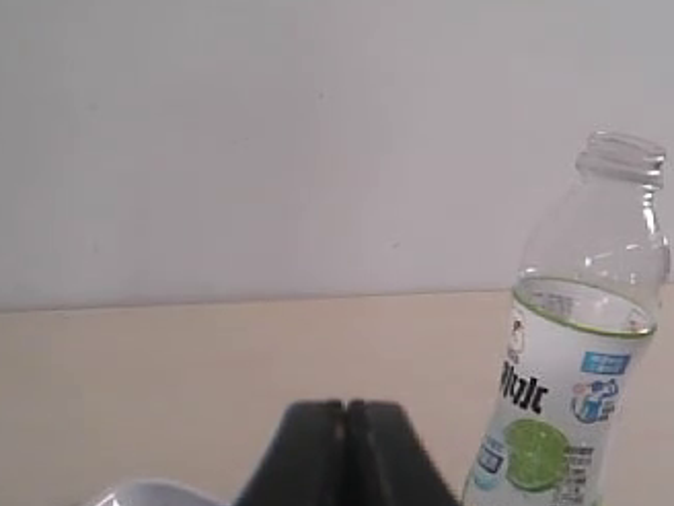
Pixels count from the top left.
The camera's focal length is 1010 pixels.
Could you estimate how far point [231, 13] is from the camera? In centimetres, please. 66.4cm
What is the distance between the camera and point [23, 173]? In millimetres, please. 653mm
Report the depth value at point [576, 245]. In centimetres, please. 47.2cm
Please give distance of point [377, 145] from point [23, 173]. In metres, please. 0.259m
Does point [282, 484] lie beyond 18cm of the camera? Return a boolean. False
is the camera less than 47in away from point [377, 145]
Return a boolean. True
